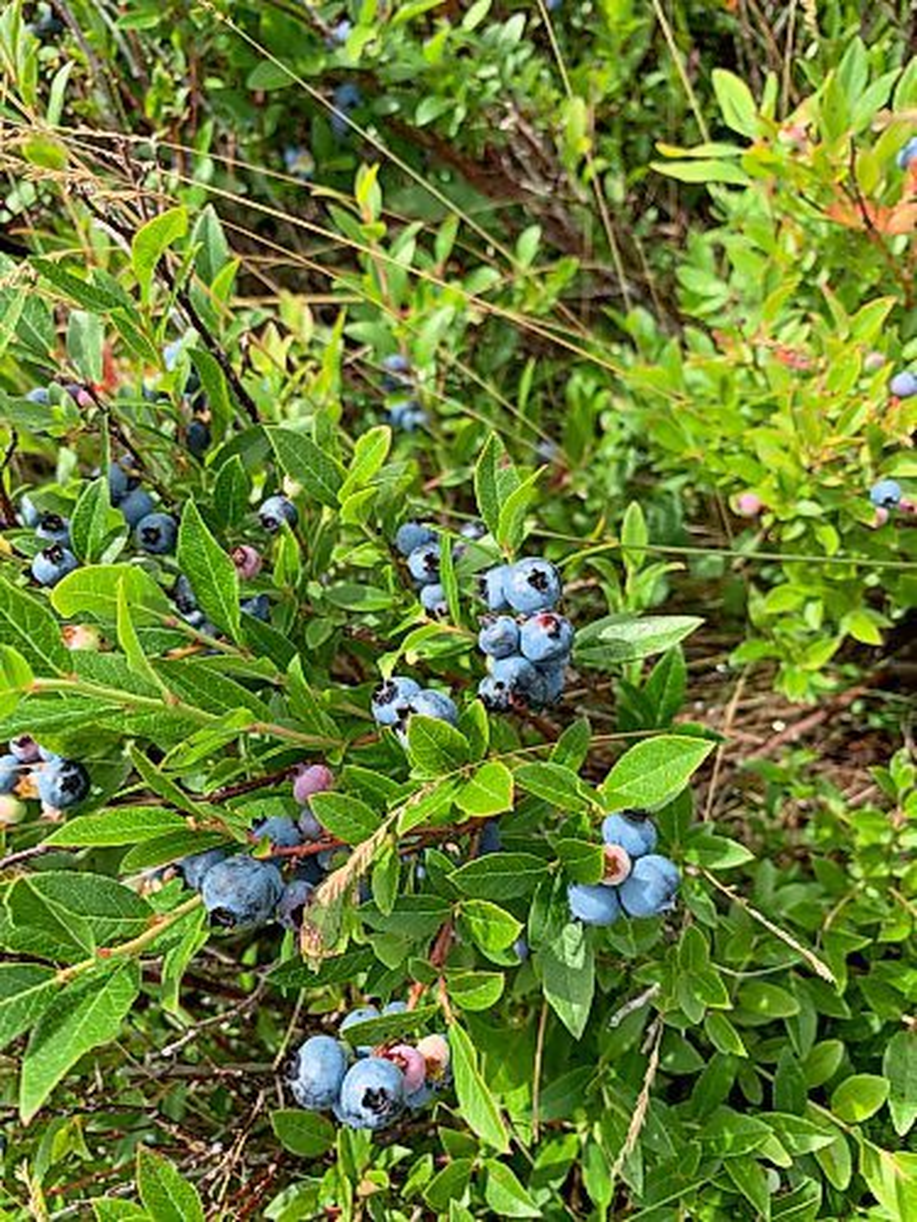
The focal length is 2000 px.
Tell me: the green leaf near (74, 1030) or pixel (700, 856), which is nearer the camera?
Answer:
The green leaf near (74, 1030) sits closer.
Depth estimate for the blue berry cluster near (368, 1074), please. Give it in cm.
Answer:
Its depth is about 30.3 centimeters.
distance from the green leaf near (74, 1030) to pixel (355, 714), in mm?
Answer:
84 millimeters or so.
